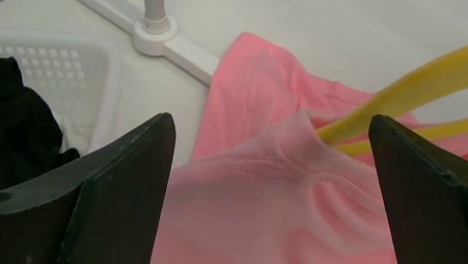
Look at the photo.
Question: From the jaws, how far left or right is the white basket at column 75, row 71?
A: right: 21 cm B: left: 21 cm
Answer: B

Question: For the next grasp on the black garment at column 3, row 130, shift left or shift right?
A: left B: right
Answer: A

Question: What distance separates the white basket at column 75, row 71 from the camera?
A: 25 cm B: 42 cm
Answer: B

Question: The black garment at column 3, row 130 — how far ahead of the fingertips along the approach axis?
A: 4 cm B: 6 cm C: 2 cm D: 9 cm
Answer: D

